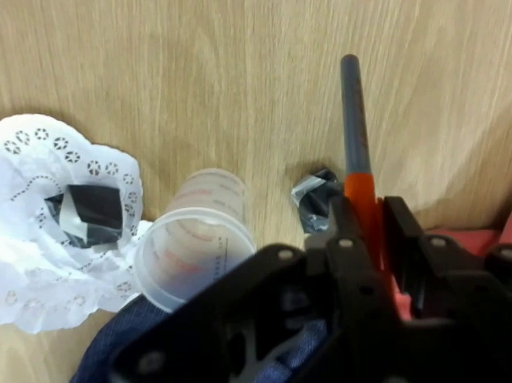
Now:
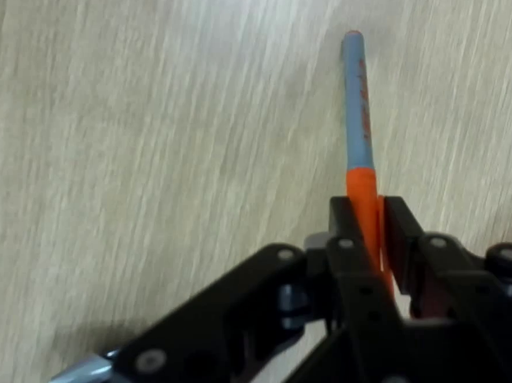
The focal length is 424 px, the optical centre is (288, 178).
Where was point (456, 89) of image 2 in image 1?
[511, 0]
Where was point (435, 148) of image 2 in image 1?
[496, 40]
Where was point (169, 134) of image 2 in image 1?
[338, 53]
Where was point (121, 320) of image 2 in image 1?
[318, 158]
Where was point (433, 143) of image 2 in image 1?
[494, 37]
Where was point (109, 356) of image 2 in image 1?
[317, 175]
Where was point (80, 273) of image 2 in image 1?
[295, 135]
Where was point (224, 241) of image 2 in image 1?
[370, 111]
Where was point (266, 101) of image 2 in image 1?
[393, 26]
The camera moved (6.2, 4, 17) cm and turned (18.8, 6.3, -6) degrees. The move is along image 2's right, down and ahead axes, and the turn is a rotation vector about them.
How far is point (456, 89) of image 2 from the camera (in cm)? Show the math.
Same point in image 1: (511, 0)
Lens distortion: small
Corrected for the turn = (511, 0) rotated by (-18.8, -6.3, 6) degrees = (450, 172)
Shift in y = 172 - 89 = 83 px
Pixels from centre = 172 - 178 = -6 px
Depth = (focal length * move down - pixels from centre * move ahead) / shift = (424 * 4 - (-6) * 17) / 83 = (1696 - (-102)) / 83 = 1798 / 83 = 21.7 cm
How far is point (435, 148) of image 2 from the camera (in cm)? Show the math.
Same point in image 1: (496, 40)
Lens distortion: small
Corrected for the turn = (496, 40) rotated by (-18.8, -6.3, 6) degrees = (439, 204)
Shift in y = 204 - 148 = 56 px
Pixels from centre = 204 - 178 = 26 px
Depth = (focal length * move down - pixels from centre * move ahead) / shift = (424 * 4 - 26 * 17) / 56 = (1696 - 442) / 56 = 1254 / 56 = 22.4 cm
